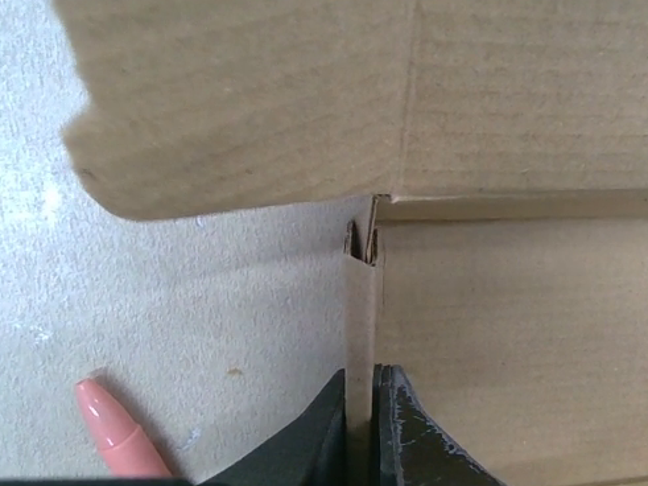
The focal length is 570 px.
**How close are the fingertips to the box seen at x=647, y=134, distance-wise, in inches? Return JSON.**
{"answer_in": 3.4}

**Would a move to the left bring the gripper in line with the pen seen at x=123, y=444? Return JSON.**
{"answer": true}

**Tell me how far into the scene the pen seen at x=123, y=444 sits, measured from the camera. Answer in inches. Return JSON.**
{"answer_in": 5.4}

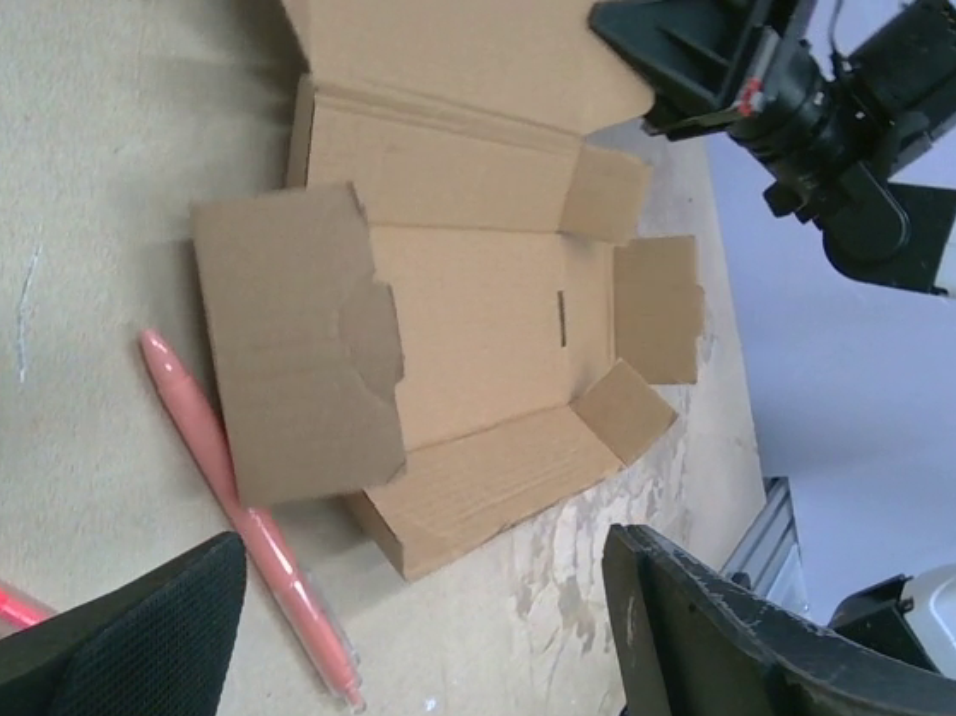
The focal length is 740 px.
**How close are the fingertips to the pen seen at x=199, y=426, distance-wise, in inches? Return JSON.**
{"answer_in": 4.1}

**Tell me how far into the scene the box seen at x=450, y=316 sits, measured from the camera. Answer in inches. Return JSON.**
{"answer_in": 13.2}

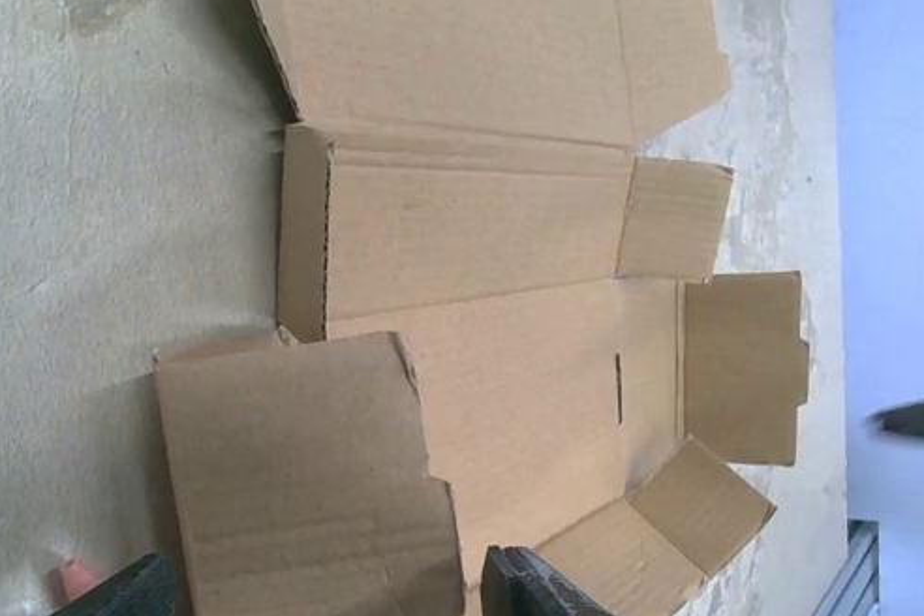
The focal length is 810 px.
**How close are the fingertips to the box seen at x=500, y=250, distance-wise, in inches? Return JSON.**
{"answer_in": 6.1}

